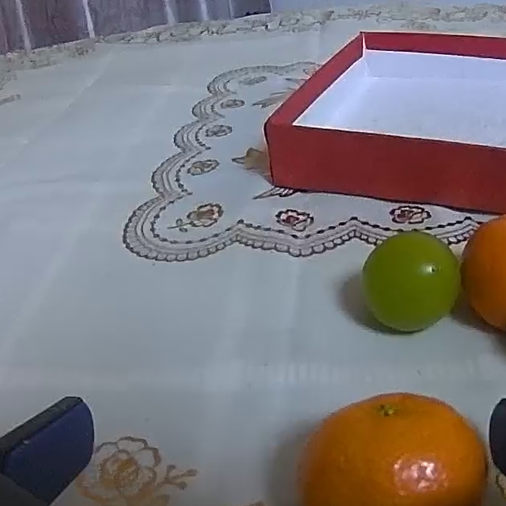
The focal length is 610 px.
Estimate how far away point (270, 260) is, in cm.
25.0
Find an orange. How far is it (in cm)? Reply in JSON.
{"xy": [396, 468], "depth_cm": 12.0}
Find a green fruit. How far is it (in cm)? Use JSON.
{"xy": [414, 271], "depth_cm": 19.2}
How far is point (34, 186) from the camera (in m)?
0.337
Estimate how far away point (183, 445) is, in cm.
17.2
